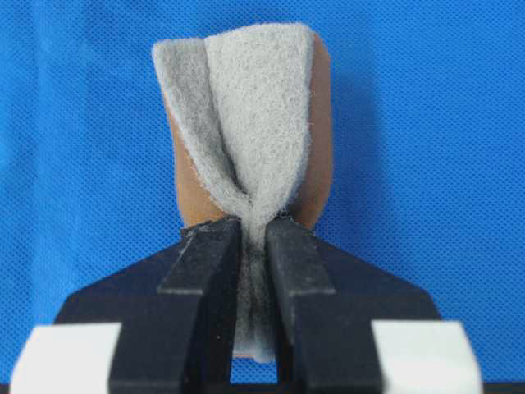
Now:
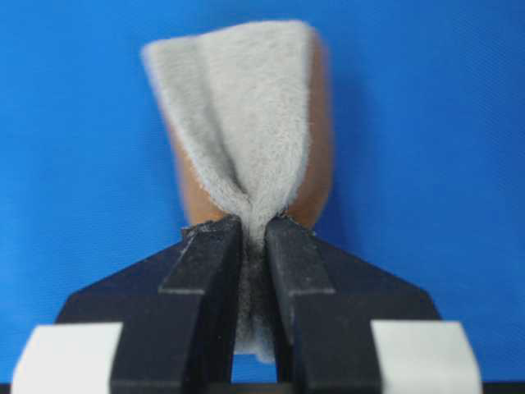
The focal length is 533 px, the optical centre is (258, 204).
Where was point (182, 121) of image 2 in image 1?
moved
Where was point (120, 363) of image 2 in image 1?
on the gripper
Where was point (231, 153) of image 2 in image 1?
moved
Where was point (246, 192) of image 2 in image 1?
moved
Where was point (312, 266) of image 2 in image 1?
on the gripper
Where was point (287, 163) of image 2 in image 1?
moved
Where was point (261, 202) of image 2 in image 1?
moved
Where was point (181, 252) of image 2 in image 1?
on the gripper
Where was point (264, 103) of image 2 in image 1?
moved
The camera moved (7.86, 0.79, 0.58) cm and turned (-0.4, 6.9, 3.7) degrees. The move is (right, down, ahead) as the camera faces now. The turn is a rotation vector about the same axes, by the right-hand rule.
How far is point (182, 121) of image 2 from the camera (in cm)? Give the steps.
Match in image 1: it moved, so can't triangulate
Depth ≈ 16.3 cm
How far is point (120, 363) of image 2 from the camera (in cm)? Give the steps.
Match in image 1: it moves with the camera, so can't triangulate
Depth ≈ 6.8 cm
